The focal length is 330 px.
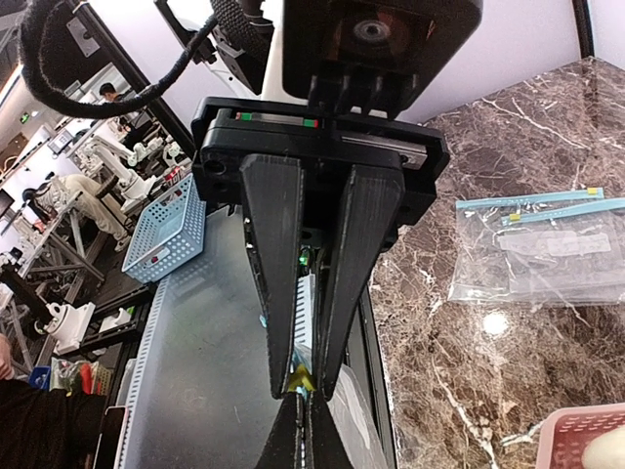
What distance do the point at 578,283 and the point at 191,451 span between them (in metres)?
0.552

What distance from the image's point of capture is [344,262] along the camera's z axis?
0.337 ft

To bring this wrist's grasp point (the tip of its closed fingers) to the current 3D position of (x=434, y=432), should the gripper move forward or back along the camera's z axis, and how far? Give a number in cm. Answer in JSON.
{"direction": "forward", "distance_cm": 19.1}

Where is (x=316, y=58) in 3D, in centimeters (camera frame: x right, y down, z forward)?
(0.3, -3.9, 6.7)

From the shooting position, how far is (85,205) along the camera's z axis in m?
2.986

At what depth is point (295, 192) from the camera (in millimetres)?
104

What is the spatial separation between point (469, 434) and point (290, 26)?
35.7 cm

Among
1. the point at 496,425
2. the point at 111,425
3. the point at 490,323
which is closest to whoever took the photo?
the point at 496,425

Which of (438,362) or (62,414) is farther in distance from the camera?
(62,414)

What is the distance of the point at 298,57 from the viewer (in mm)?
67

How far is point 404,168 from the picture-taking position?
135 millimetres

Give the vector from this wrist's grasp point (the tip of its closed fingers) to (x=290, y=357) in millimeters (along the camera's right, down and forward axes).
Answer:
(-4, -14, 6)

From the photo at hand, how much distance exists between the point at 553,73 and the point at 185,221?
2.997 ft

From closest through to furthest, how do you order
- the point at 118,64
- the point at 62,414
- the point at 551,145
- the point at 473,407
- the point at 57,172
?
the point at 473,407, the point at 551,145, the point at 118,64, the point at 62,414, the point at 57,172

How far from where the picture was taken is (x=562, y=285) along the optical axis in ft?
0.989

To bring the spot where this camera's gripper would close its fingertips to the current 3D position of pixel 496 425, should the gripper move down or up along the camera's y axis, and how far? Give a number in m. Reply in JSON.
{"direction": "down", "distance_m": 0.135}

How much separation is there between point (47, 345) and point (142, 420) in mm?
2904

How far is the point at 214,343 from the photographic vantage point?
1.745ft

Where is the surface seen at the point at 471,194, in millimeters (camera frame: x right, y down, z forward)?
(258, -62, 469)

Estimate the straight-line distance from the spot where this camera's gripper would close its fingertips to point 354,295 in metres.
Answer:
0.038

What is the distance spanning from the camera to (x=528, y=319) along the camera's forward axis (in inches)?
12.06

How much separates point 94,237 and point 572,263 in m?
4.087

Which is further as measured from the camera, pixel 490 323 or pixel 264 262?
pixel 490 323

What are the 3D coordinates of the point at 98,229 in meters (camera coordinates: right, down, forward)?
(-2.402, -0.074, 3.422)

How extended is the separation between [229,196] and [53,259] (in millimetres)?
3731

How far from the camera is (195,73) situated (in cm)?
63.2

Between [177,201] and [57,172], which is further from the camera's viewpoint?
[57,172]
